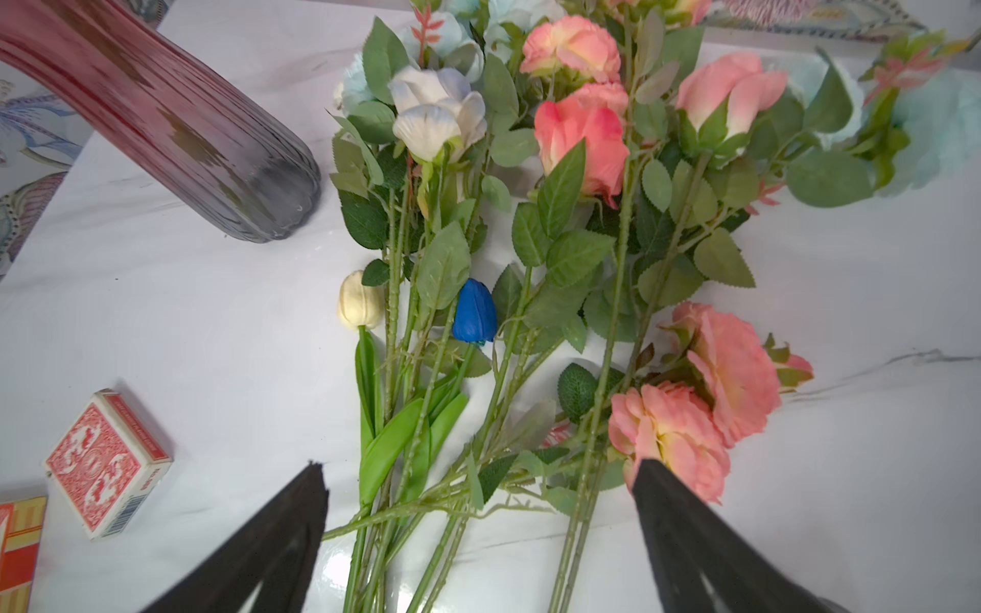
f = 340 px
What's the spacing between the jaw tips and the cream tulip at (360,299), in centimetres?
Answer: 19.5 centimetres.
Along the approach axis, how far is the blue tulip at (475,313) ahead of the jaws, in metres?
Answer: 0.149 metres.
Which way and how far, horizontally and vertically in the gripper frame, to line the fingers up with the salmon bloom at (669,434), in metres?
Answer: 0.099 metres right / 0.055 metres down.
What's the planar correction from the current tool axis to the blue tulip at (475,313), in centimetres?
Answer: 0.5 centimetres left / 3.2 centimetres down.
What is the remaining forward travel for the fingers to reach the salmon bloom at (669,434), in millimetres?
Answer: 69 millimetres.
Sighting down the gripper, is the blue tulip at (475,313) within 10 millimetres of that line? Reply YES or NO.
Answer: NO.
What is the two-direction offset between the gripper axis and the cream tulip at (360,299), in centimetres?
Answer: 9.3 centimetres left / 3.2 centimetres down.
